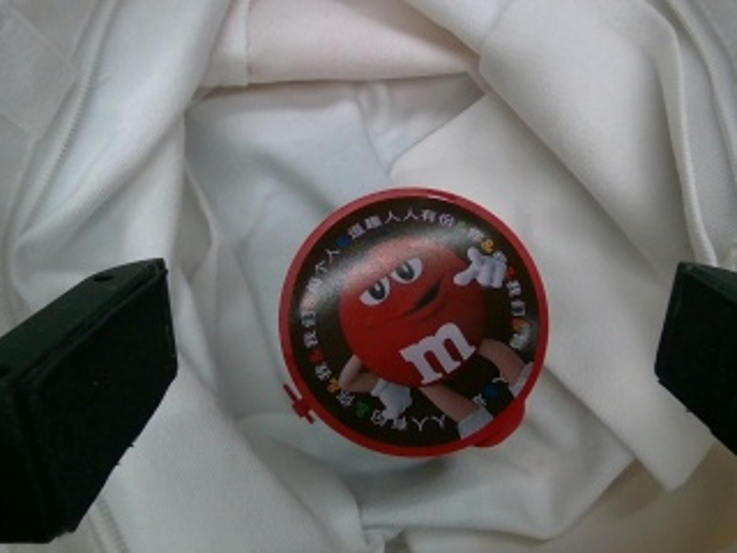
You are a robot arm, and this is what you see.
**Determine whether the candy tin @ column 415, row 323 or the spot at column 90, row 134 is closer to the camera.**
candy tin @ column 415, row 323

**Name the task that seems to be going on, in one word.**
Grasping

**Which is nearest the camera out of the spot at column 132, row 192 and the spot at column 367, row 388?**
spot at column 367, row 388

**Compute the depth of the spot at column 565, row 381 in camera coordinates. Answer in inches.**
6.8

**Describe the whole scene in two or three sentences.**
A round red container with a cartoon red candy character on its dark lid rests on rumpled white fabric. Two black gripper fingers reach in from the left and right edges, with the container between them and nothing yet in their grasp.

